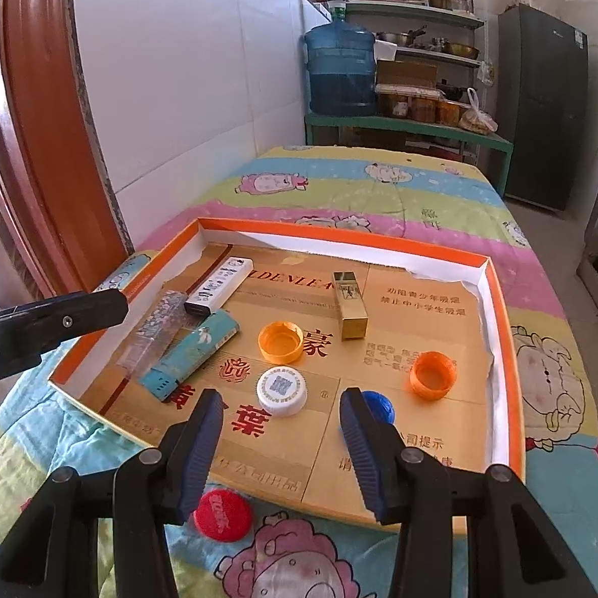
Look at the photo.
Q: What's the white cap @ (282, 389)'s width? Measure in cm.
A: Approx. 3.1 cm
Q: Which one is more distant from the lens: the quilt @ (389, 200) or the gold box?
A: The quilt
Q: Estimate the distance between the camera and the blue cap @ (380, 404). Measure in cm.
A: Approx. 16.9 cm
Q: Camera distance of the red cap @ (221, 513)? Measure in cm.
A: Approx. 13.3 cm
